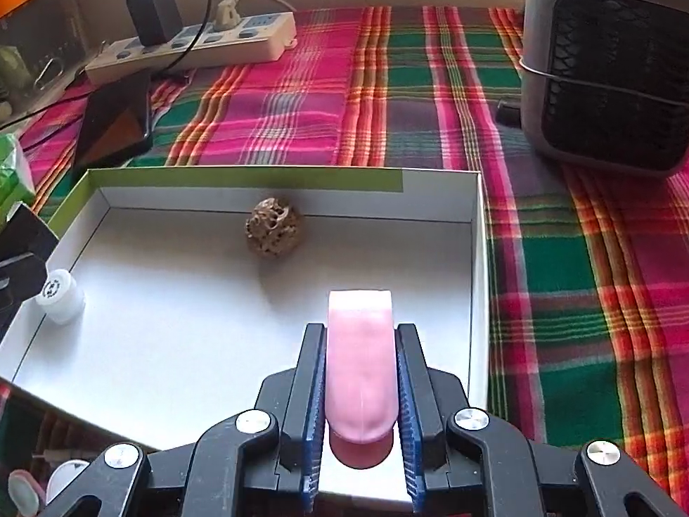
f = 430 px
### Which vertical rule-of-thirds line is the grey fan heater at (x=622, y=34) nearer to: left or right?
Right.

### After a pan to centre the grey fan heater at (x=622, y=34) that stops halfway, on which side of centre does the grey fan heater at (x=622, y=34) remain, right or left?
Right.

### After a left-right mirror of this image, would the part of the shallow white box at (x=173, y=345) sit in the right or left half?
Right.

### If you crop this photo from the bottom edge upward, is the walnut at (x=274, y=228) the last of the two to be cut away, compared with the grey fan heater at (x=622, y=34)?
No.

